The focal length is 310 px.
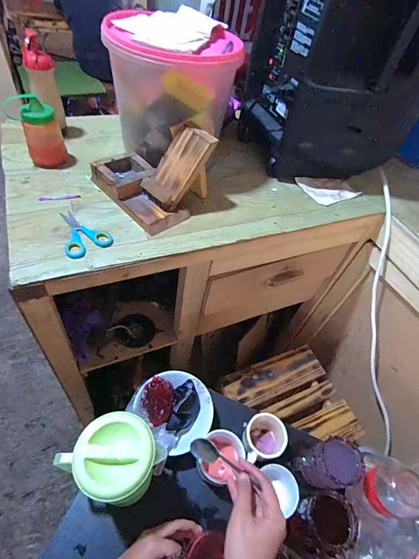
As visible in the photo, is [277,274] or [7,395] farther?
[7,395]

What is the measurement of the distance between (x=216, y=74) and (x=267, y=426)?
2.260ft

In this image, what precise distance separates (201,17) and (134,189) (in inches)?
17.20

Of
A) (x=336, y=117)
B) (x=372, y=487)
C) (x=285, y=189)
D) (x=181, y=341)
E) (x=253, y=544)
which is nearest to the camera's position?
(x=253, y=544)

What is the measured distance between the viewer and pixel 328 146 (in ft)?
2.27

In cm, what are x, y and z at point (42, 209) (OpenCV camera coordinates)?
(-30.8, -12.8, 57.4)

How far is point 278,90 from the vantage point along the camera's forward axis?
0.70m

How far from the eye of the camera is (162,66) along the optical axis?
0.52 m

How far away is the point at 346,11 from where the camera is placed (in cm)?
52.2

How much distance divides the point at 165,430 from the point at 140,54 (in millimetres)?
652

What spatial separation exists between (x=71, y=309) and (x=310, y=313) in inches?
28.60

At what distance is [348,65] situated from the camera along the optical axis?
0.58m

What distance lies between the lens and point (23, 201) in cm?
57.7

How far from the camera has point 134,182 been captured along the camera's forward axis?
60.0cm

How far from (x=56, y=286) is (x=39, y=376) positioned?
1.10 meters

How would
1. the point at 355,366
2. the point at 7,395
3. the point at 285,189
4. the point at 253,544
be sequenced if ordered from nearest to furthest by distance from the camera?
1. the point at 253,544
2. the point at 285,189
3. the point at 355,366
4. the point at 7,395

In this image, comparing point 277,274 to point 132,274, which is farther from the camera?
point 277,274

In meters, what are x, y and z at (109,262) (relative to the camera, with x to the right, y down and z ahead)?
(-0.167, -0.028, 0.521)

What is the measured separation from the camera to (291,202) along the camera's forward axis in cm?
69.8

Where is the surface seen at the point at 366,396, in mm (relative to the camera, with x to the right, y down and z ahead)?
(445, 333, 884)

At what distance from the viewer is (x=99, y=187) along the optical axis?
2.114 feet

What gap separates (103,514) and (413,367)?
29.62 inches

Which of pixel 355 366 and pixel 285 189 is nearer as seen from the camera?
pixel 285 189
